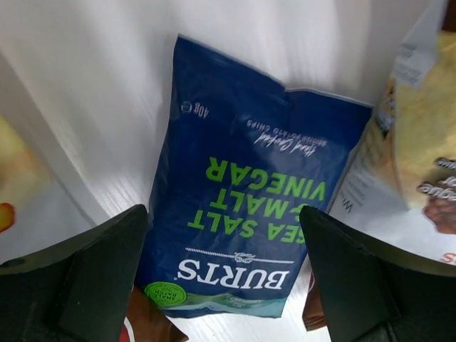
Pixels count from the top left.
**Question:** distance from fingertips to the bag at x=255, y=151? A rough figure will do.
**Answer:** The gap is 4 cm.

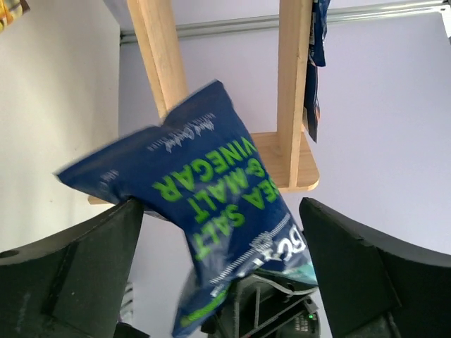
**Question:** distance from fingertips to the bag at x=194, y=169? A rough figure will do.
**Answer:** The gap is 3 cm.

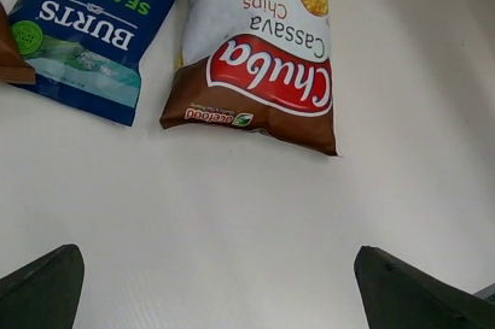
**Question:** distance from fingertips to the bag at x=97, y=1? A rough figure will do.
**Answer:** The gap is 34 cm.

